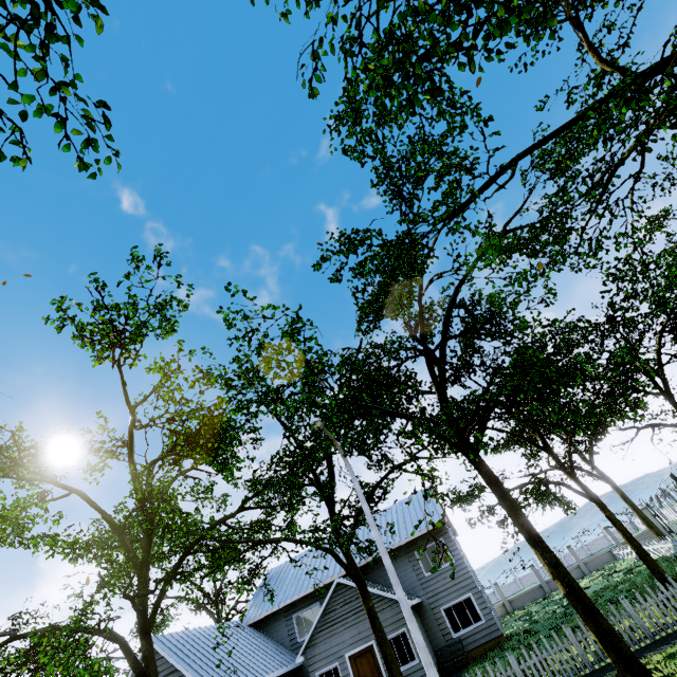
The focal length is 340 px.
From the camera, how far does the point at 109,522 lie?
13656 millimetres

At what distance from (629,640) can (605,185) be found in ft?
43.2

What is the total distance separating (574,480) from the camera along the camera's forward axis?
53.5 ft

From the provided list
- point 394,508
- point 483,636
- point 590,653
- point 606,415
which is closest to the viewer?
point 606,415

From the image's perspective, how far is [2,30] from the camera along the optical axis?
2904 millimetres

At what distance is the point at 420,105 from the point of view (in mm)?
2957

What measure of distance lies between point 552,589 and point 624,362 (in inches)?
1121

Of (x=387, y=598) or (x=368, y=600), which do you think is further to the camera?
(x=387, y=598)

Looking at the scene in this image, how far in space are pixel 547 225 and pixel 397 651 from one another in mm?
20635

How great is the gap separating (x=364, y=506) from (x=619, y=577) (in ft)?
65.3

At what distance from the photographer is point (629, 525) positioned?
154ft

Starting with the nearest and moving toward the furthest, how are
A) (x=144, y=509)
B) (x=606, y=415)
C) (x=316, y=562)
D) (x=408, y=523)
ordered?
(x=606, y=415)
(x=144, y=509)
(x=408, y=523)
(x=316, y=562)

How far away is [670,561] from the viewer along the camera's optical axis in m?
17.2

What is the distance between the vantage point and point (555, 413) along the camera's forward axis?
352 inches

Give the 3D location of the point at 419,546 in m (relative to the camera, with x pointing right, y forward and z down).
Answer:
(5.18, 21.66, 13.30)

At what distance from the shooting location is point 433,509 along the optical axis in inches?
920

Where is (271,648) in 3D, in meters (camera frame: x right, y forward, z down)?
(-4.02, 20.23, 18.56)

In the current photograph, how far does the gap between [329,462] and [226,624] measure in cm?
1364

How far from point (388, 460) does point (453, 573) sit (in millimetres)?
10738

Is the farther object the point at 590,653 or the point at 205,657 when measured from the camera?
the point at 205,657

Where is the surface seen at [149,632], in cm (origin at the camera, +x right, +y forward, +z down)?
(-699, 1254, 1087)

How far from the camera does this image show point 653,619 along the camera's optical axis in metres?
11.0

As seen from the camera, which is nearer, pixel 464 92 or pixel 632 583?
pixel 464 92
